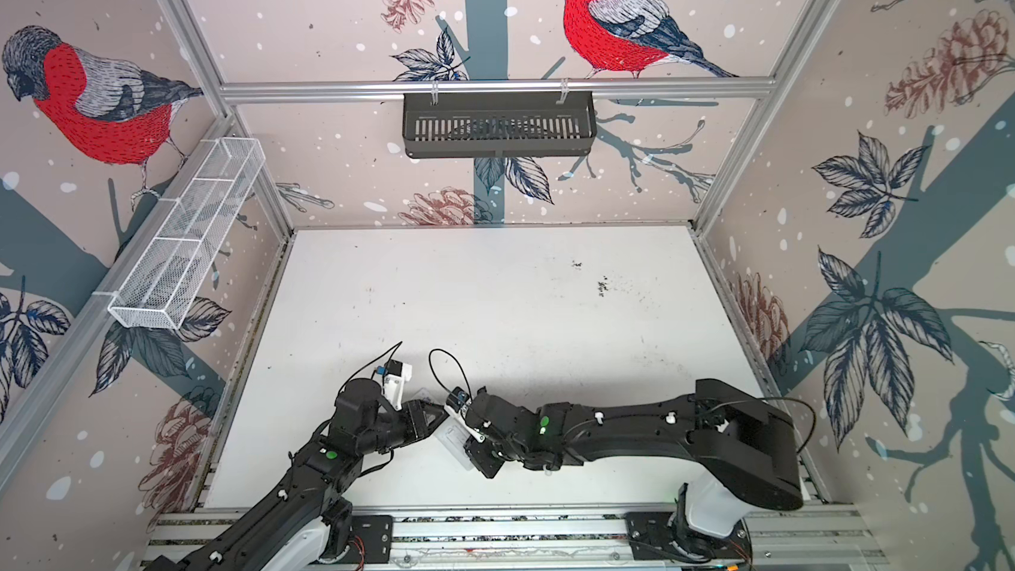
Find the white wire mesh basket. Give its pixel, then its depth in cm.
(160, 284), 72.9 cm
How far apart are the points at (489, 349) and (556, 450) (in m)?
0.414
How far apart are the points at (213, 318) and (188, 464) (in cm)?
29.7
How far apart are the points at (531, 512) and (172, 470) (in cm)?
67.6
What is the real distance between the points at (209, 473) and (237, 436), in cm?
7.6
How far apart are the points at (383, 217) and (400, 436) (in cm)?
71.0
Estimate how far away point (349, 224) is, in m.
1.305
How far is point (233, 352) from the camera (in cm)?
104.9
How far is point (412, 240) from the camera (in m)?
1.242
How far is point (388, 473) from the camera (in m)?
0.840
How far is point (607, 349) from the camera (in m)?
0.991
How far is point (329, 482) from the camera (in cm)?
59.3
